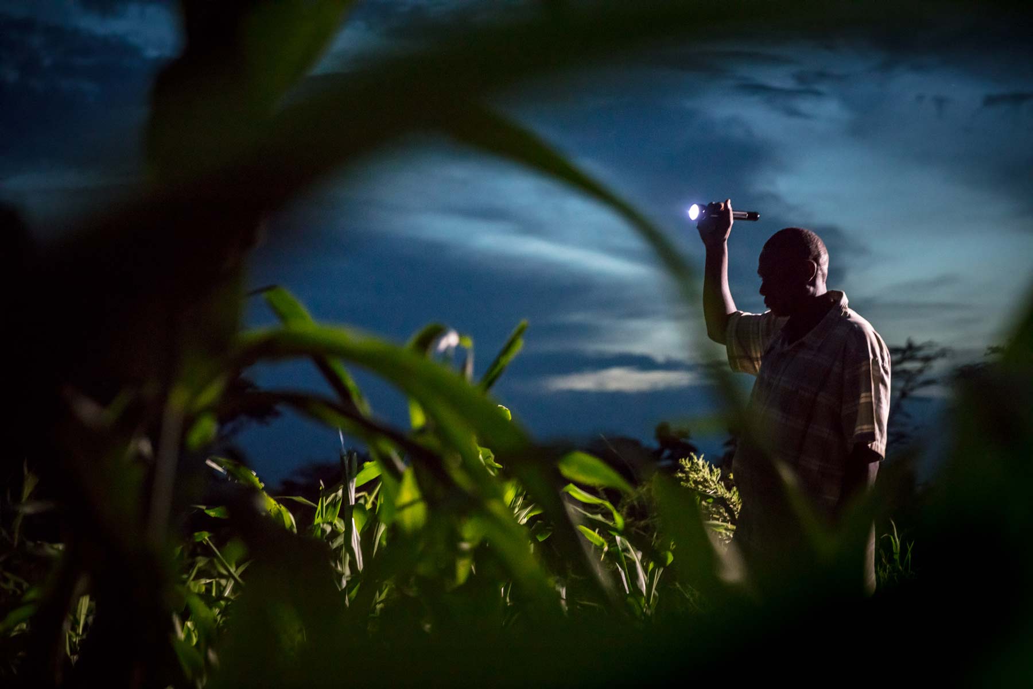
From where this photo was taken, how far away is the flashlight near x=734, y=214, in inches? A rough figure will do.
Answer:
122 inches.
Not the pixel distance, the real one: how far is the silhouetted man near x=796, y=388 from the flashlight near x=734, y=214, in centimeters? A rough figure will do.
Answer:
64 centimeters.
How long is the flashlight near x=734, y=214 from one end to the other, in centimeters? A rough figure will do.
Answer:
20 centimeters.
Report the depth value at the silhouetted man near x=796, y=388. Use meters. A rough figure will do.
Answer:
2.74 meters.
